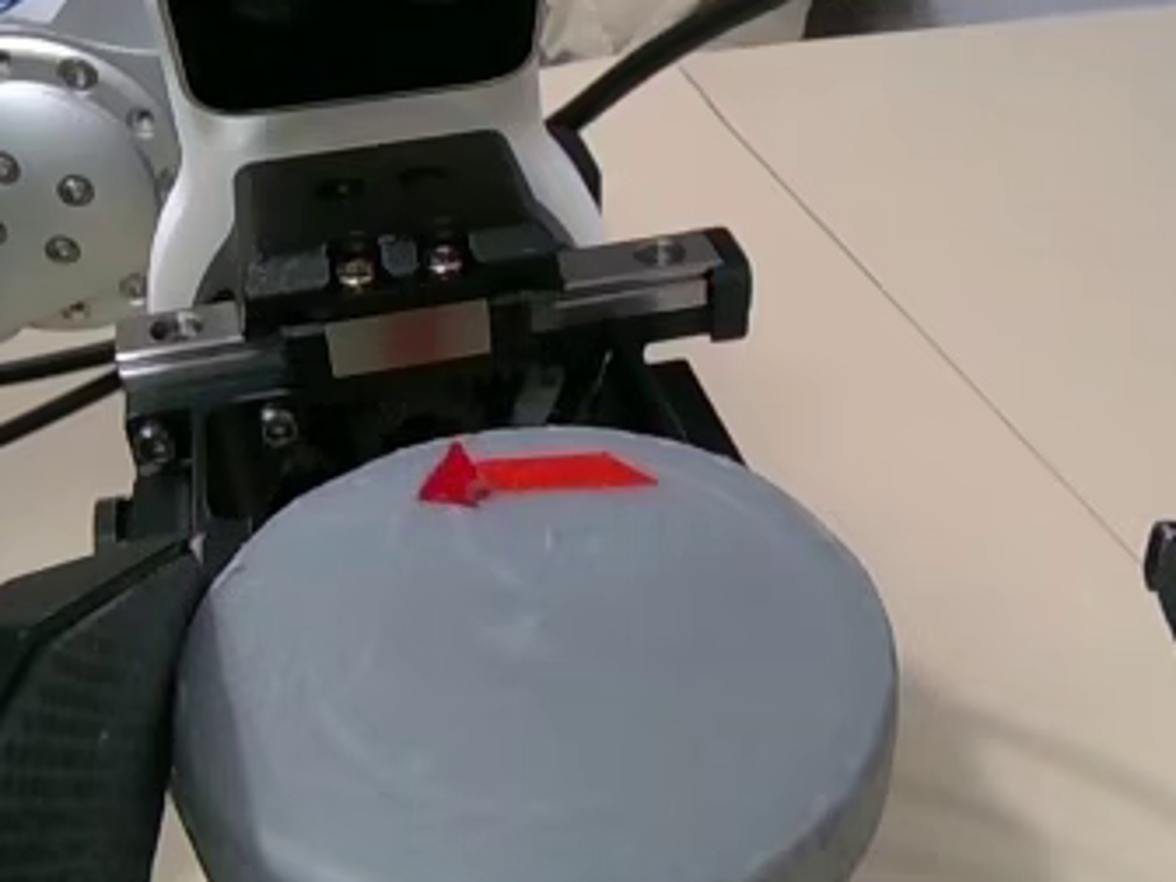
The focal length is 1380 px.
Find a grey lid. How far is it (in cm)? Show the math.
Position in the image: (537, 757)
Endpoints: (180, 729), (890, 729)
Size in pixels = 890 - 180 = 710 px
True size ≈ 4.5 cm
Depth = focal length * true size / size in pixels = 1380 * 4.5 / 710 = 8.7 cm
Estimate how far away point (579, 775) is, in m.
0.081
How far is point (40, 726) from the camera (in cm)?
7.2
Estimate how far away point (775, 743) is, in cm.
8.3
